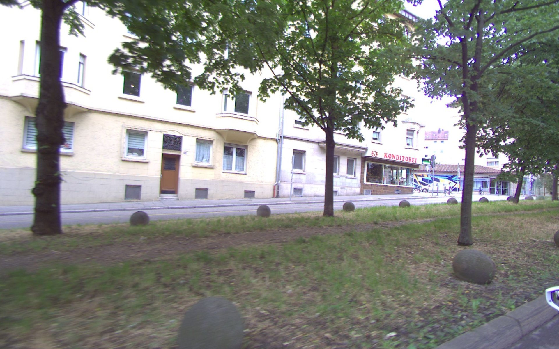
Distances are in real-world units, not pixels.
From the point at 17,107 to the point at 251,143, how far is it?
474 inches

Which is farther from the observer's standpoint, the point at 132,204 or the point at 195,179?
the point at 195,179

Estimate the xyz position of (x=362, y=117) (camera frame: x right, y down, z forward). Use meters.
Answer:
(2.41, -1.71, 8.56)

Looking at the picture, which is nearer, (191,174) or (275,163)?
(191,174)

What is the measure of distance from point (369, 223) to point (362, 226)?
702mm

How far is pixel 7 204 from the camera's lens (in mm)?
13258

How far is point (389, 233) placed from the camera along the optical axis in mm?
6640

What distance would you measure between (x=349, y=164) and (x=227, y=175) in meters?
11.2

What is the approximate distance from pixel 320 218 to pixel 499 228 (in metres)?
4.71

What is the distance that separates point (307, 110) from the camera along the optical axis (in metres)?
9.93

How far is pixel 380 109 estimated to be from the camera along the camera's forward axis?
918 cm

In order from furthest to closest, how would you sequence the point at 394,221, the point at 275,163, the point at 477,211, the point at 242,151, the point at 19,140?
the point at 242,151, the point at 275,163, the point at 19,140, the point at 477,211, the point at 394,221

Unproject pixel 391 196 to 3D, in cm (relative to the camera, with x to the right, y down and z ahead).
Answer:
(899, 158, 2345)

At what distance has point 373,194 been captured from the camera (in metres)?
23.5

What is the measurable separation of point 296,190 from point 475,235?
1517 cm

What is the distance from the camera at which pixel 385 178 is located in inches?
1071

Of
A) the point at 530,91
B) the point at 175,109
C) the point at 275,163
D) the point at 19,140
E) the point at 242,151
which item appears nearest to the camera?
the point at 530,91

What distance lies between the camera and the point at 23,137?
1382cm

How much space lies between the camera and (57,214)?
6290 mm

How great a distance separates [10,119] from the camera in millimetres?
13347

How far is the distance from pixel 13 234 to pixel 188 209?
7.07 meters

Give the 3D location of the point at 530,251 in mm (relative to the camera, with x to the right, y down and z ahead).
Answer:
(4719, 1360, 5427)

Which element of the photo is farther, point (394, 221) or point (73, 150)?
point (73, 150)
